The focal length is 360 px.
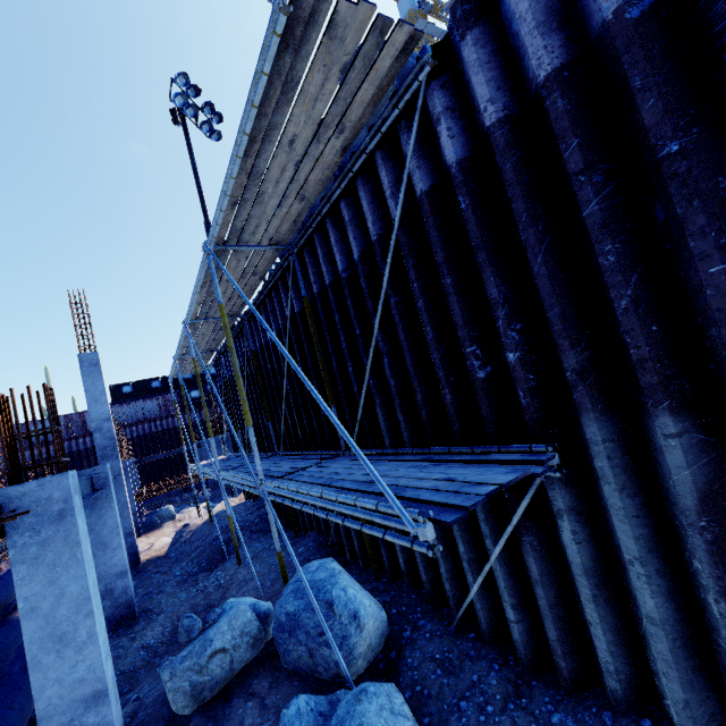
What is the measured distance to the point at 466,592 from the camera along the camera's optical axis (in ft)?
15.7

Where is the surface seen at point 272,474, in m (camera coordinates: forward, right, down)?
(6.15, -1.53, 1.89)

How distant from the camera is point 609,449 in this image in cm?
289

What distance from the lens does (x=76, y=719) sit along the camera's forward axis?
3.90m

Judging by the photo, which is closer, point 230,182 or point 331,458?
point 230,182

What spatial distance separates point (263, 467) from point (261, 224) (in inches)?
188

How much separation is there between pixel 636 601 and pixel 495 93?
442cm

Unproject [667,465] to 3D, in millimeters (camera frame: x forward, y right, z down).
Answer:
(2576, 2162, 729)

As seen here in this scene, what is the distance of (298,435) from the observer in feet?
28.8

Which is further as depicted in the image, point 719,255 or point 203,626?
point 203,626

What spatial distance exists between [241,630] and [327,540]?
326 cm

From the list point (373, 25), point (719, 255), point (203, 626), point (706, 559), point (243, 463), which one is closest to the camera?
point (719, 255)

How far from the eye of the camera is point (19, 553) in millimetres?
3953

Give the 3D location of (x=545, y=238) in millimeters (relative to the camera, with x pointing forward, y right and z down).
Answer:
(3051, 1530, -1044)

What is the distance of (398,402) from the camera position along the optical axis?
5.07 metres

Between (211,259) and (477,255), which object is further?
(211,259)

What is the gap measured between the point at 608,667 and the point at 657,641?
0.64 meters

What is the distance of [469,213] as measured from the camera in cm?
357

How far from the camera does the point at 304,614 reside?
15.0ft

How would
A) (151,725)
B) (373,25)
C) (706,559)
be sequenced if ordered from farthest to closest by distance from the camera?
(151,725) → (373,25) → (706,559)

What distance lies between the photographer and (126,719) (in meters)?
5.06

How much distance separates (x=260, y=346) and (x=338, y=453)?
453 centimetres

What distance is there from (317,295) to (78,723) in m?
6.15
